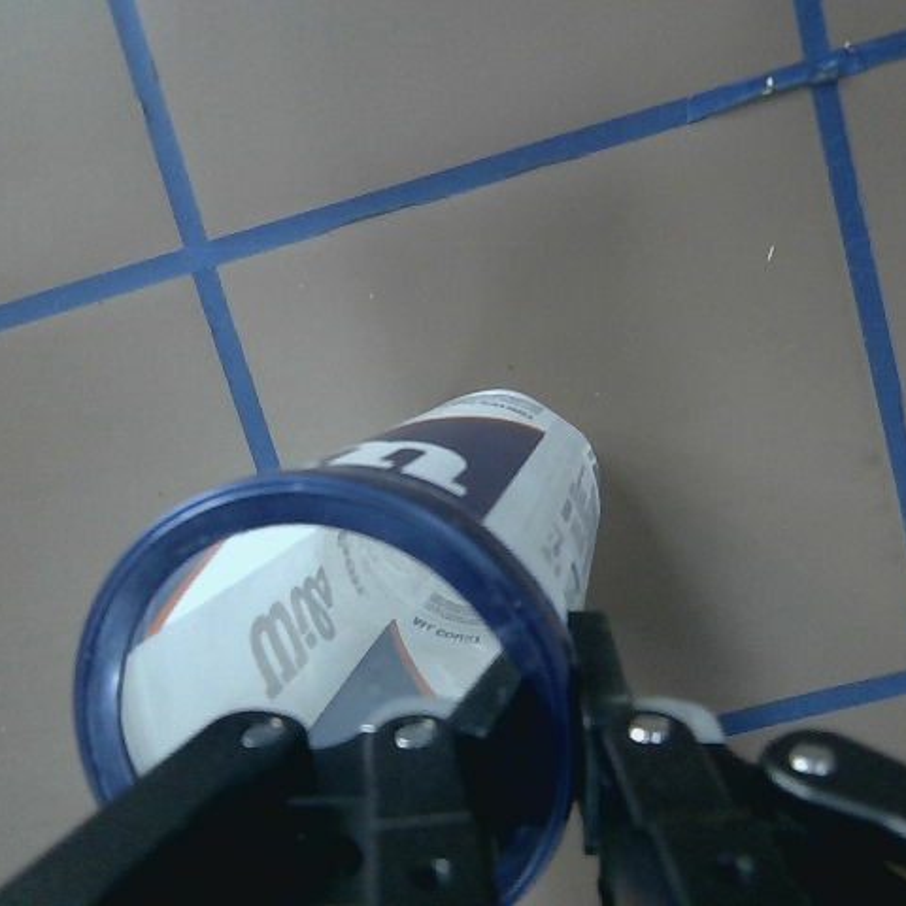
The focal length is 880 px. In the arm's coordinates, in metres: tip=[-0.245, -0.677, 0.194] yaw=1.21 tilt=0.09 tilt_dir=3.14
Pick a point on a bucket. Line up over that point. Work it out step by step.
Bucket: at (344, 593)
Where the gripper would land: (547, 490)
Gap right in the picture ≈ -0.046 m
Gap up in the picture ≈ 0.003 m
Picture right, in the arm's axes = (cos(yaw), sin(yaw)) = (cos(1.21), sin(1.21)) = (0.353, 0.936)
Picture up, in the arm's axes = (-sin(yaw), cos(yaw)) = (-0.936, 0.353)
Move = gap right × picture right + gap up × picture up = -0.046 × (0.353, 0.936) + 0.003 × (-0.936, 0.353) = (-0.019, -0.042) m
Goal = tip + move = (-0.245, -0.677) + (-0.019, -0.042) = (-0.264, -0.719) m
Length of the move = √((-0.019)² + (-0.042)²) = 0.046 m
Lined up already (within 0.02 m)? 0.046 ≥ 0.02, so no
